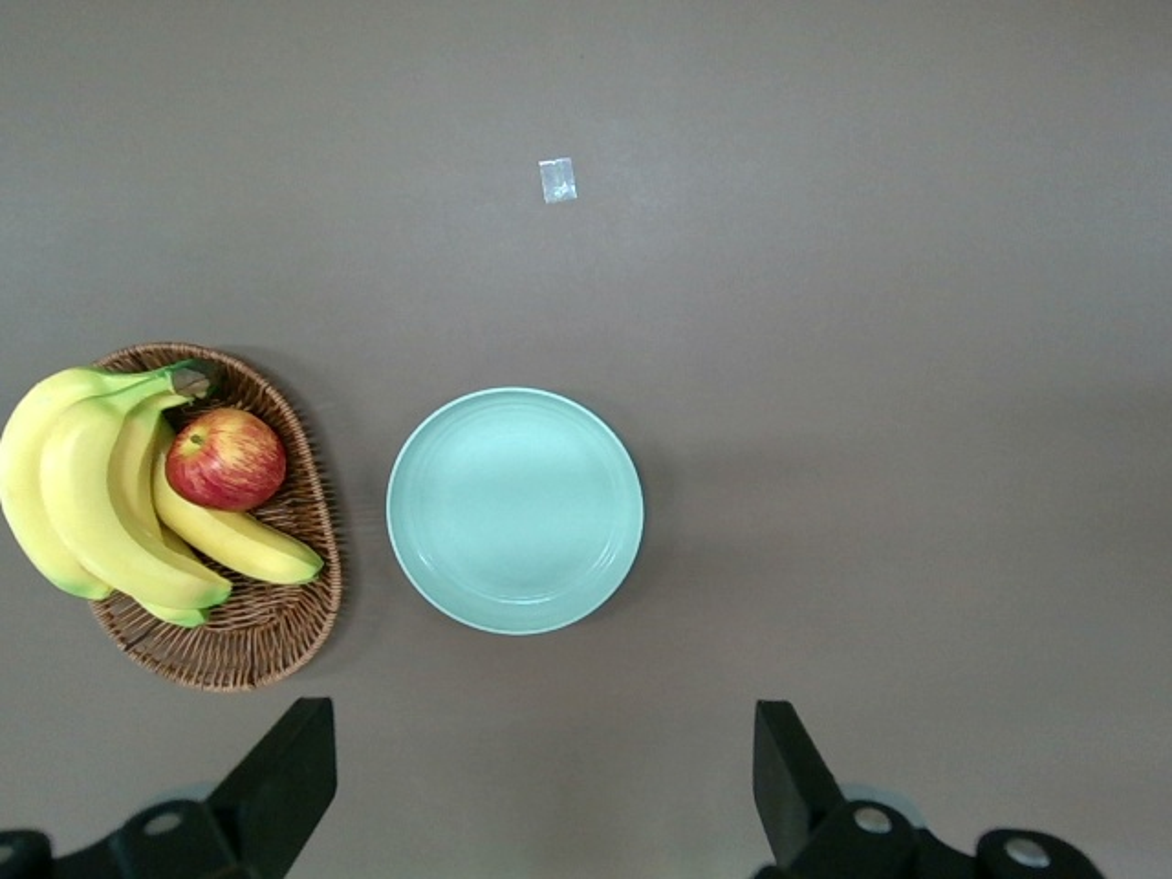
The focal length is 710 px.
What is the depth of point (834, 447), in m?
0.557
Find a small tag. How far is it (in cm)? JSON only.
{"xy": [559, 180], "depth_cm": 52.2}
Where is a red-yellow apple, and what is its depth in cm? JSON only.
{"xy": [227, 456], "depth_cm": 49.3}
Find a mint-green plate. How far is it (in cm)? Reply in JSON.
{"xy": [515, 511], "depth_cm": 56.6}
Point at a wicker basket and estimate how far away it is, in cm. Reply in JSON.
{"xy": [259, 643], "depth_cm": 58.1}
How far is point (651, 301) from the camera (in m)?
0.538
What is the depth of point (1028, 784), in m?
0.610
